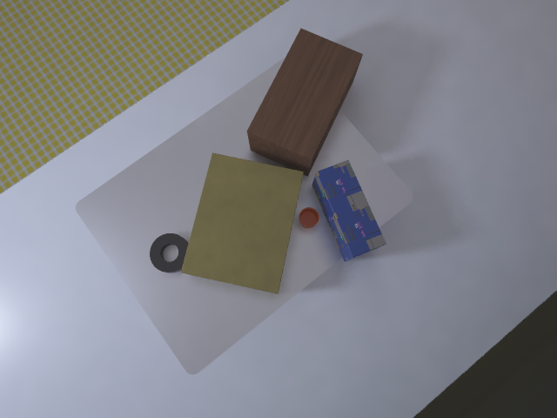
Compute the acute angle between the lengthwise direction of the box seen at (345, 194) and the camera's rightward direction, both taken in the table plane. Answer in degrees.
69°.
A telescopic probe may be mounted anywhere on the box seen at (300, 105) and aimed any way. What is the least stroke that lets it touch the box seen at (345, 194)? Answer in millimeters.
18 mm.
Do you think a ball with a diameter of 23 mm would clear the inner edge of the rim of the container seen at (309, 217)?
Yes.
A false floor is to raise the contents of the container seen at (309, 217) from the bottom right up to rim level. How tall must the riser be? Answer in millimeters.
21 mm.
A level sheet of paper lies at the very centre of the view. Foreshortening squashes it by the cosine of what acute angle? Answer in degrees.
12°.
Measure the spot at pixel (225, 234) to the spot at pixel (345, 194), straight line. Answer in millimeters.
206 mm.
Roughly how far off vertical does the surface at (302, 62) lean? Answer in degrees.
90°.
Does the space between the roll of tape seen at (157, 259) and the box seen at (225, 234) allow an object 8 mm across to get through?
No.
